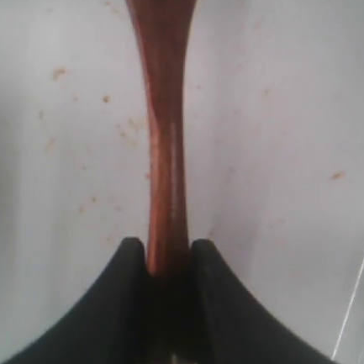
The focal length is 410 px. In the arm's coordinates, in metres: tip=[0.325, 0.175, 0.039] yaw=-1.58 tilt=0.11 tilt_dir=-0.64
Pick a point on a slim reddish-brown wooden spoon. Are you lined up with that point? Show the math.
Slim reddish-brown wooden spoon: at (166, 163)
Spot straight below the gripper: (164, 287)
Offset right in the picture ~ -0.001 m
Offset up in the picture ~ 0.039 m
Picture right, in the arm's axes = (cos(yaw), sin(yaw)) = (cos(-1.58), sin(-1.58)) = (-0.009, -1.000)
Picture up, in the arm's axes = (-sin(yaw), cos(yaw)) = (1.000, -0.009)
Move = offset right * picture right + offset up * picture up = -0.001 * (-0.009, -1.000) + 0.039 * (1.000, -0.009) = (0.039, 0.001) m
Goal = tip + move = (0.325, 0.175) + (0.039, 0.001) = (0.364, 0.176) m
Distance to move = sqrt(0.039**2 + 0.001**2) = 0.039 m
Lined up (within 0.02 m)? 0.039 >= 0.02, so no
